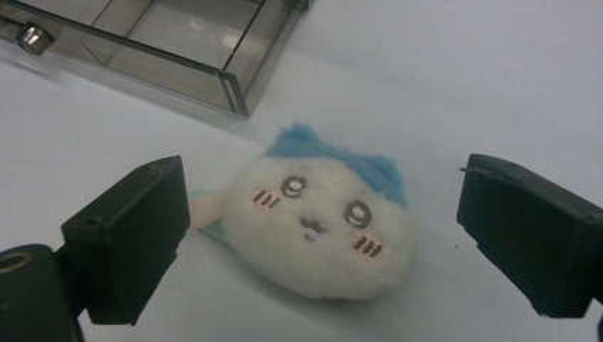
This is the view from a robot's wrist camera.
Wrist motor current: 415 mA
### I'd like to know the width of the small plush toy at (x=320, y=220). A rough figure will do. Write numbers in words.
Six centimetres.

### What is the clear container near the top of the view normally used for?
It is normally used for holding or storing things.

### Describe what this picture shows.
A small white and blue plush toy with an embroidered face lies on a white surface between two dark gripper jaws, with part of a clear container behind it.

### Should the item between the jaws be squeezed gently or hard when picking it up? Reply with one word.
Gently

### Guess how far the small plush toy at (x=320, y=220) is from the lens. A rough figure will do. Write numbers in words.
Nine centimetres.

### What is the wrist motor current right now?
415 mA

